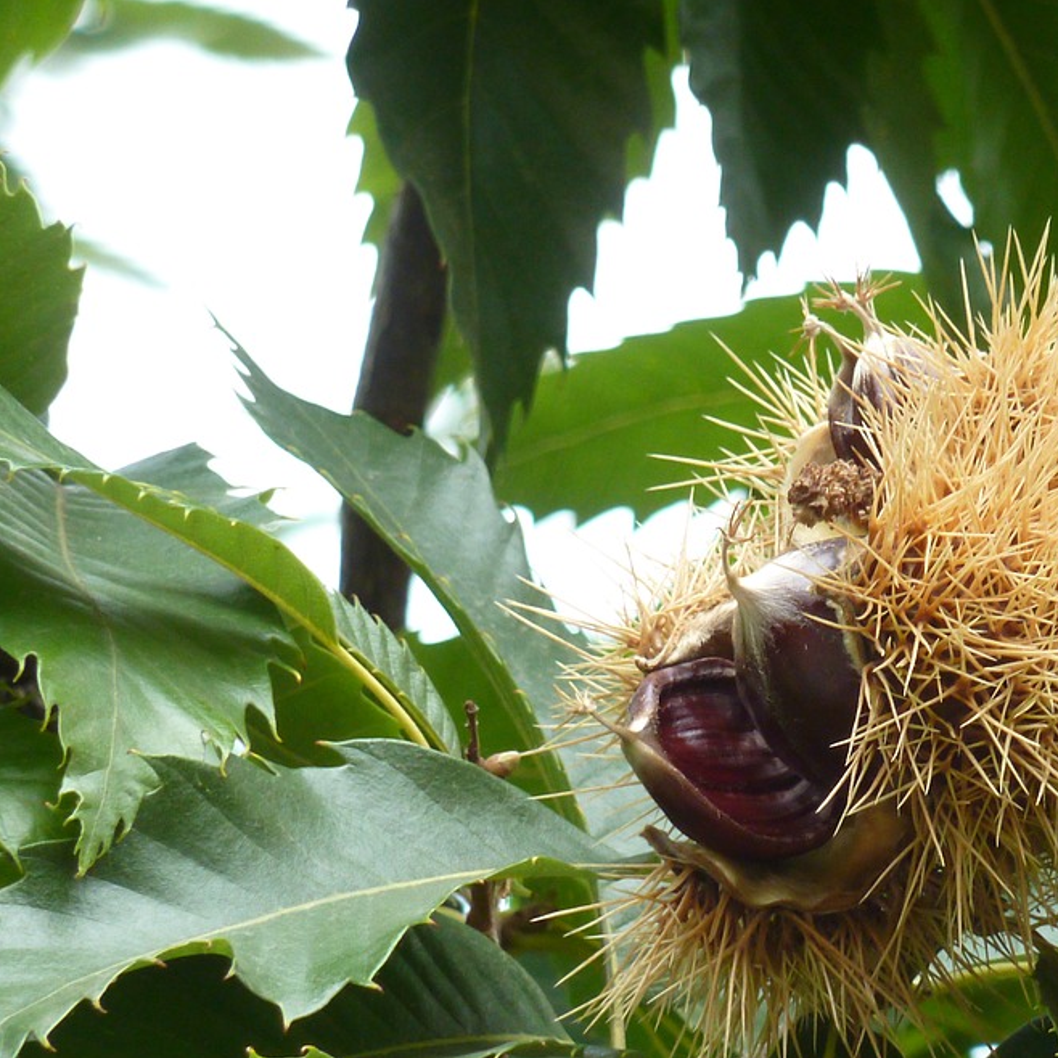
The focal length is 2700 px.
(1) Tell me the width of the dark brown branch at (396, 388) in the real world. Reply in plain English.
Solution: Somewhere near 11 millimetres.
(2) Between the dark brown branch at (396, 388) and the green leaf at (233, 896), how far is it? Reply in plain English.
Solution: I'd say 167 millimetres.
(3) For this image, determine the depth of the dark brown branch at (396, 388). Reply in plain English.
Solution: About 408 millimetres from the camera.
